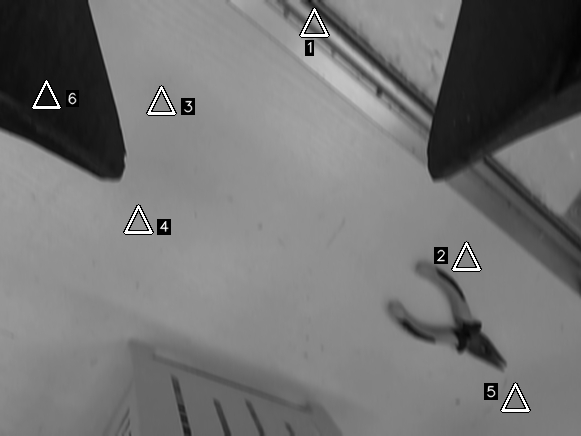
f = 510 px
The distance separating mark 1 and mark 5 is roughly 419 millimeters.
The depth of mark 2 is 456 millimeters.
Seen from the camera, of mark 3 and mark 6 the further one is mark 3.
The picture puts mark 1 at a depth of 360 millimeters.
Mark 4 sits 350 millimeters from the camera.
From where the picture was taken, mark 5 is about 522 millimeters away.
